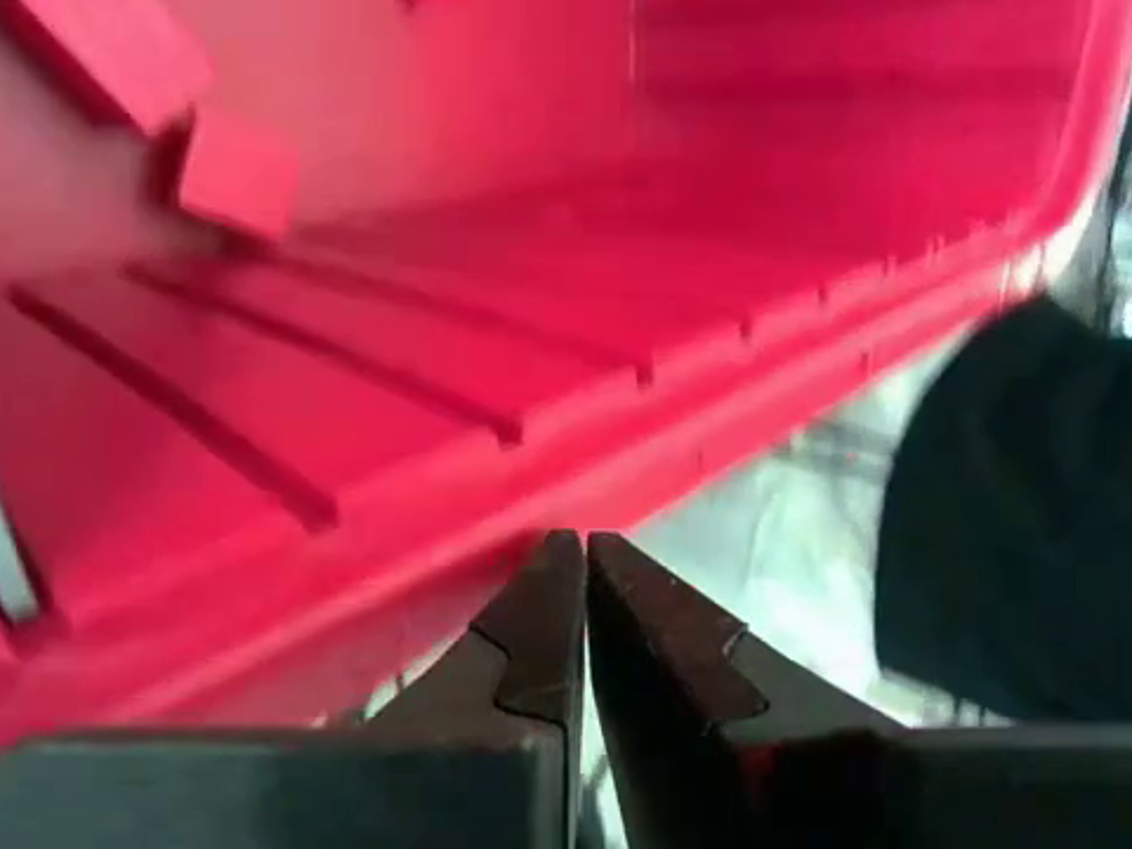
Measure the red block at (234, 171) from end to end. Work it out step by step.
Physical span: about 2.6 cm
Edge pixels: (187, 159), (294, 188)
Apparent span = sqrt((294 - 187)^2 + (188 - 159)^2) = 111 px
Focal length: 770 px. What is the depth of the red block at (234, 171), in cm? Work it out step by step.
Distance = focal length * physical span / apparent span = 770 * 2.6 / 111 = 18.0 cm
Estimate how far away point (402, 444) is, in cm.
10.5
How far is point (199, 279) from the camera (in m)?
0.17
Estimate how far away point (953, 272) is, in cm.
18.8
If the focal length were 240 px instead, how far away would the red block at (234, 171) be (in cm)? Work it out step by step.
Distance = focal length * physical span / apparent span = 240 * 2.6 / 111 = 5.6 cm
